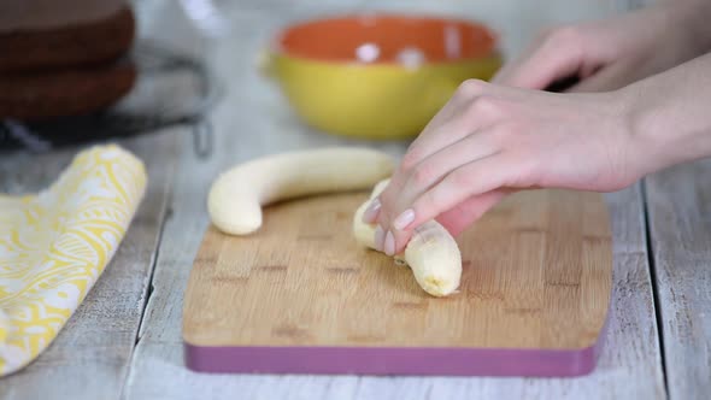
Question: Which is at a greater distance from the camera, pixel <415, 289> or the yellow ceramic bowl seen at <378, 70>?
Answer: Looking at pixel <415, 289> and the yellow ceramic bowl seen at <378, 70>, the one further back is the yellow ceramic bowl seen at <378, 70>.

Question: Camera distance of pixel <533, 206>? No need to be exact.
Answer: The camera sees pixel <533, 206> at a depth of 37 inches.

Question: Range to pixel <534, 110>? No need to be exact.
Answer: As far as I can tell, pixel <534, 110> is 32 inches from the camera.

